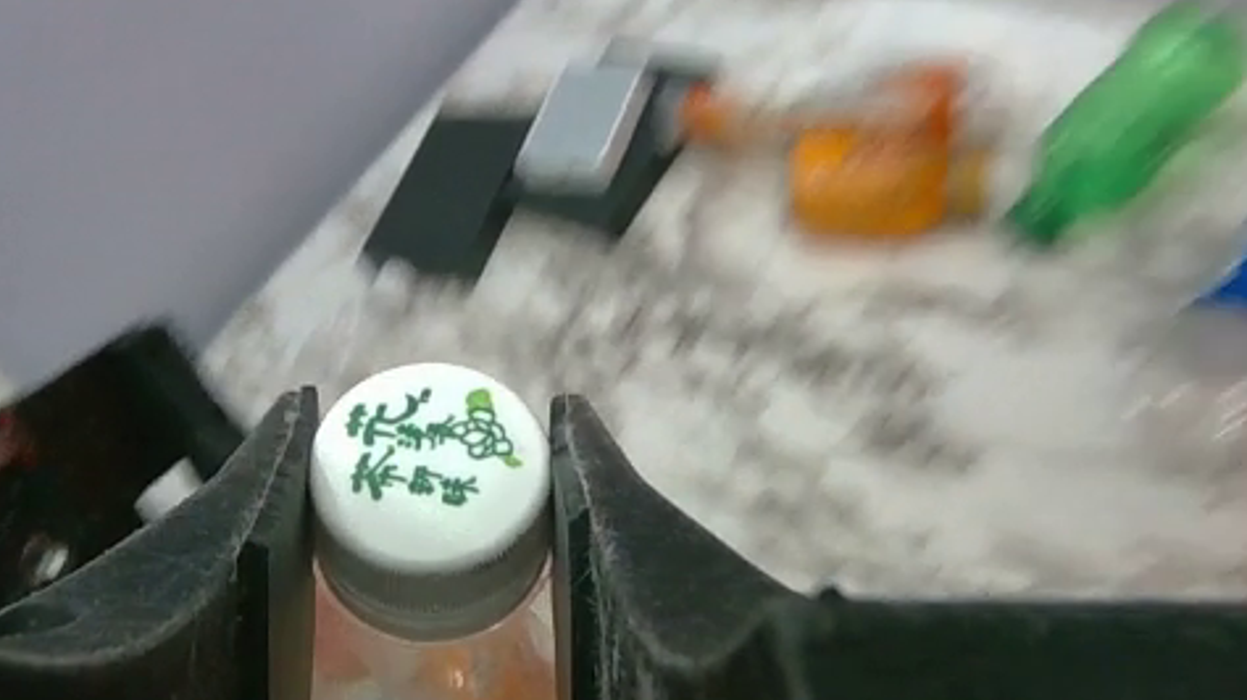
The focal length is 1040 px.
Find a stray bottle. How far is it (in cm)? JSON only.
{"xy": [1187, 59], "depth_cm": 55.2}
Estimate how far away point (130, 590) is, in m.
0.081
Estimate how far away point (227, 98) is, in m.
0.841
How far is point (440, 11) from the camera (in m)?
0.963
